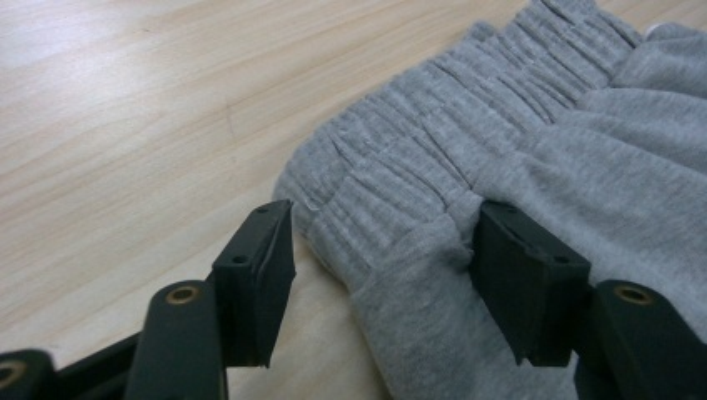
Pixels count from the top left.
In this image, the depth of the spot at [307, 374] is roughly 4.5 in.
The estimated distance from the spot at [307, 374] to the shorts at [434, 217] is 2.5 in.
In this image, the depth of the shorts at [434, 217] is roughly 4.2 in.
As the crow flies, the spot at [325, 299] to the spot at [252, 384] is 1.3 in.
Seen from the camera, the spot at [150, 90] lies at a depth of 6.0 in.
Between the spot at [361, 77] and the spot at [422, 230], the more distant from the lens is the spot at [361, 77].
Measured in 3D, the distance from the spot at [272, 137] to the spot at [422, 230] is 3.1 in.
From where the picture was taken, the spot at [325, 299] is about 4.7 in away.
